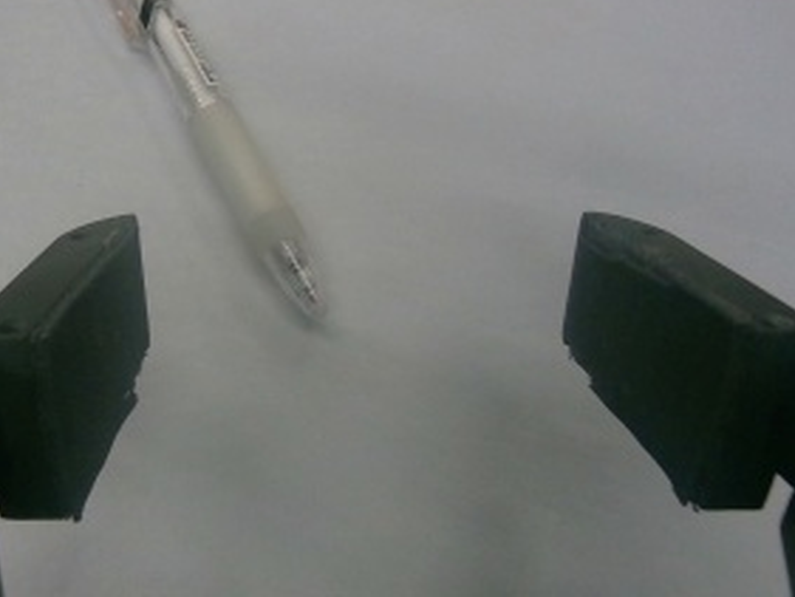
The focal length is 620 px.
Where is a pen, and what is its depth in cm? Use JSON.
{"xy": [157, 32], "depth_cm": 16.0}
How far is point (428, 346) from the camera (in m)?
0.126
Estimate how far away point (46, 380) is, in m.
0.069
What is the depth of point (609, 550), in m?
0.110
